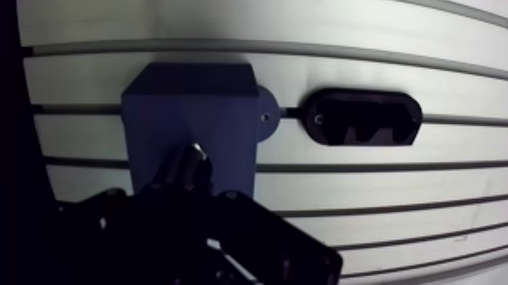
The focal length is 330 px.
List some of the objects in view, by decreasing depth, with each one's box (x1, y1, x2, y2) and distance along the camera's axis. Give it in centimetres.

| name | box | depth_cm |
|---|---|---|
| black oval plastic part | [300, 89, 423, 146] | 24.3 |
| blue box | [122, 63, 259, 196] | 17.1 |

